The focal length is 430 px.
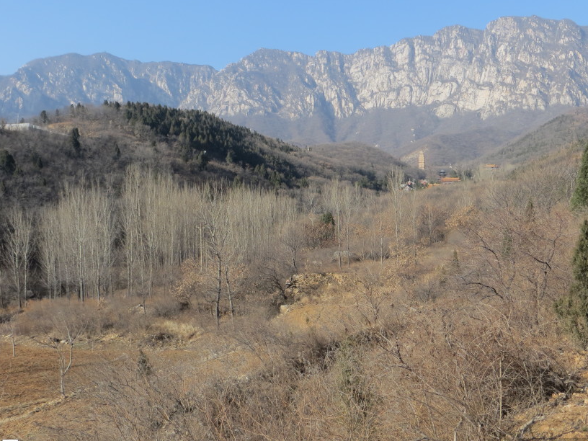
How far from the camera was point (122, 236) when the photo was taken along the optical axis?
43.0 metres

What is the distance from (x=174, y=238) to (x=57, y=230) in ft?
28.4

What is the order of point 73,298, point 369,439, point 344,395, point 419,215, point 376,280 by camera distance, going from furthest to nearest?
point 419,215 → point 73,298 → point 376,280 → point 344,395 → point 369,439

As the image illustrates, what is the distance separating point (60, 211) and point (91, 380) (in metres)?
28.0

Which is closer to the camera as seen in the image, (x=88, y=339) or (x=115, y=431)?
(x=115, y=431)

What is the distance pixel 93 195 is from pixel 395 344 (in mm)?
36168

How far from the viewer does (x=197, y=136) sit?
6899 cm

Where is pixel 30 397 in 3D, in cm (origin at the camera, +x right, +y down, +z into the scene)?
(-927, 624, 1590)

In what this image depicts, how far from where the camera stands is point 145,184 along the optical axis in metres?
43.7

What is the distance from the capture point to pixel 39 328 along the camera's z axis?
2615 cm

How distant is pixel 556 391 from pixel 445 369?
2313 millimetres

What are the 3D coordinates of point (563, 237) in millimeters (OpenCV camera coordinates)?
(7445, 470, 11535)

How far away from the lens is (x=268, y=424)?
6706 mm

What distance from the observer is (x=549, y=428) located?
5141 mm

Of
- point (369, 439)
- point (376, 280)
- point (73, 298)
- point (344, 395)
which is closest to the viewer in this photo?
point (369, 439)

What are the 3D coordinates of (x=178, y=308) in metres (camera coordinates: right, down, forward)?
(-7.17, 5.50, 27.48)

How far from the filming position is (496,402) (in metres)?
4.89

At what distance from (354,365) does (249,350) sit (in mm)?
6360

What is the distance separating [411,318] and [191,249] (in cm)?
3294

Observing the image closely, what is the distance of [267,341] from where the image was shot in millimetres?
11932

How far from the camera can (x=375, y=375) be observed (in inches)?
239

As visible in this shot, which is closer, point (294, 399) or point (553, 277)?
point (294, 399)

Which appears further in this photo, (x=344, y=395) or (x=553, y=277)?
(x=553, y=277)
